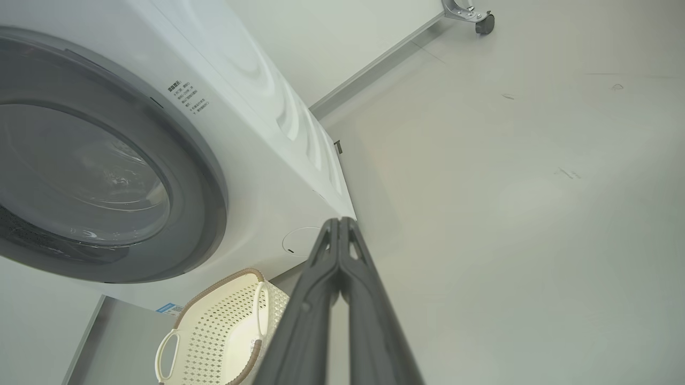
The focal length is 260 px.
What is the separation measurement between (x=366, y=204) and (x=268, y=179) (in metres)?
0.301

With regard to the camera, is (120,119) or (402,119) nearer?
(120,119)

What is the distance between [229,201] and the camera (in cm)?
48.8

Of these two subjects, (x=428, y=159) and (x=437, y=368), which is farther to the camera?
(x=428, y=159)

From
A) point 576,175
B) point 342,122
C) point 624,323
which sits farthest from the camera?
point 342,122

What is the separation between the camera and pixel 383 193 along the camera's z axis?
679mm

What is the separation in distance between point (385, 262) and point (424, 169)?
0.829ft

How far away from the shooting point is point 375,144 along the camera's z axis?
826 mm

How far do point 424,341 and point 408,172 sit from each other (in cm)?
38.7

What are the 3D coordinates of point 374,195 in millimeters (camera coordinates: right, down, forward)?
(89, 11, 697)

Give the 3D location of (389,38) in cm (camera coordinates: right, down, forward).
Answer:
(18.3, -57.0, 97.0)

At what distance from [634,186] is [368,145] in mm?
605

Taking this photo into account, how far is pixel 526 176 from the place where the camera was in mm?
502

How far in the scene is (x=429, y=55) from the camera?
0.973 metres

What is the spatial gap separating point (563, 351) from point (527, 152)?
14.46 inches

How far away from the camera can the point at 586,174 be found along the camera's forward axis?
0.445 m

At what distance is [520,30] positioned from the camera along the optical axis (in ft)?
2.540

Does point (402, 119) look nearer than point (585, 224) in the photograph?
No

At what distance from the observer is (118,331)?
1.021 meters

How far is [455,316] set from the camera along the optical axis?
0.423 metres

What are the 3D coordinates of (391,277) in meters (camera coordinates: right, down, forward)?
(0.102, 0.174, 0.528)

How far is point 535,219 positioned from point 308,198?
407mm

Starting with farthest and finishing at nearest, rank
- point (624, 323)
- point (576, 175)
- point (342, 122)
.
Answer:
point (342, 122) > point (576, 175) > point (624, 323)
